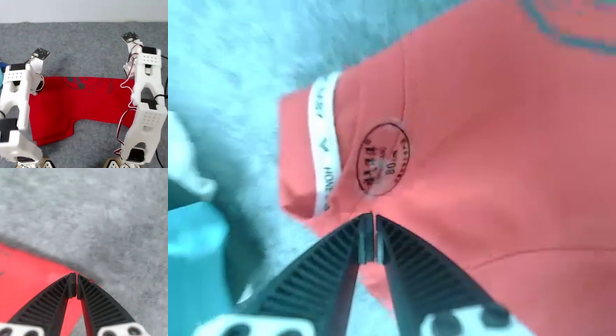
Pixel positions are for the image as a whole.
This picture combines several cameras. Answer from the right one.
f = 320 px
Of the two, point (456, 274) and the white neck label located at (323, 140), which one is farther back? the white neck label located at (323, 140)
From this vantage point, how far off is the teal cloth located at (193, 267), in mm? about 131 mm
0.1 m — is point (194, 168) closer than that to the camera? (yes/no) no
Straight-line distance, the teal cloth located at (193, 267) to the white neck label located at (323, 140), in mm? about 74 mm
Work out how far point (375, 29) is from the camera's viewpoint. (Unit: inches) about 5.5 in
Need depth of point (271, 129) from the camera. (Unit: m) about 0.152 m
